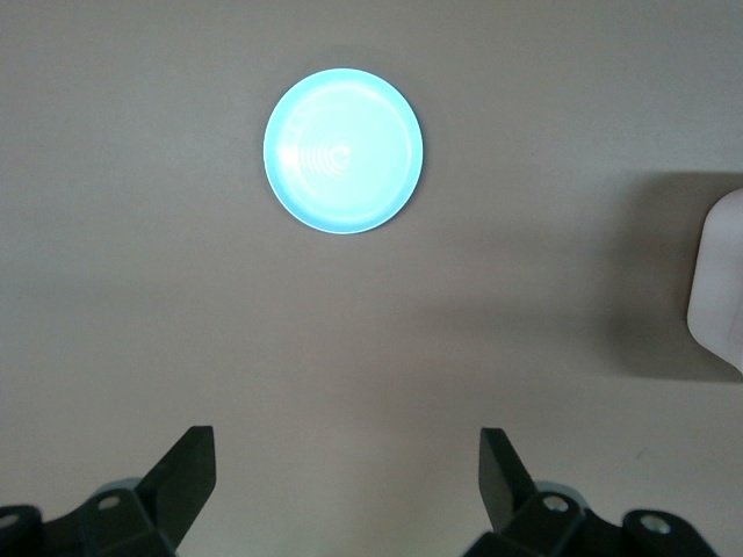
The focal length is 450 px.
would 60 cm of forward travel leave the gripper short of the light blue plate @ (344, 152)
No

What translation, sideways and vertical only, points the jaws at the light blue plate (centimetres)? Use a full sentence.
The lateral and vertical move bringing the gripper in line with the light blue plate is 2.7 cm left and 18.4 cm up.

